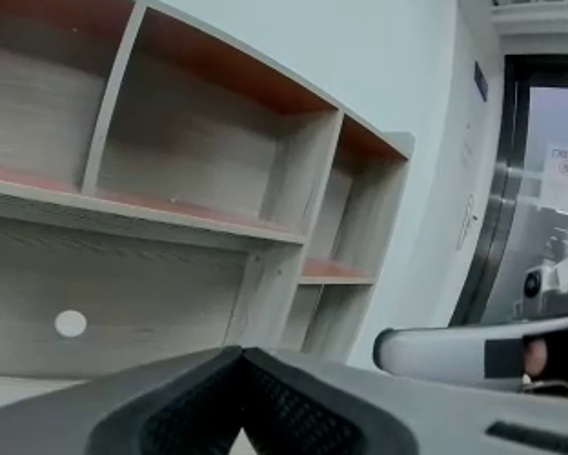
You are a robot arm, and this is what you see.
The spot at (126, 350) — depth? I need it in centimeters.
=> Depth: 41.2 centimeters.
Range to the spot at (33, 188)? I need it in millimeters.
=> Around 184 millimeters.
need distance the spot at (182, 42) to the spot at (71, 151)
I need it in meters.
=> 0.206 meters
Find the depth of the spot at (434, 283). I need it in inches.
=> Looks like 53.8 inches.
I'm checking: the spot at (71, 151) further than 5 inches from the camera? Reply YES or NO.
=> YES
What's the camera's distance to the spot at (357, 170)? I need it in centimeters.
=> Maybe 66.6 centimeters.
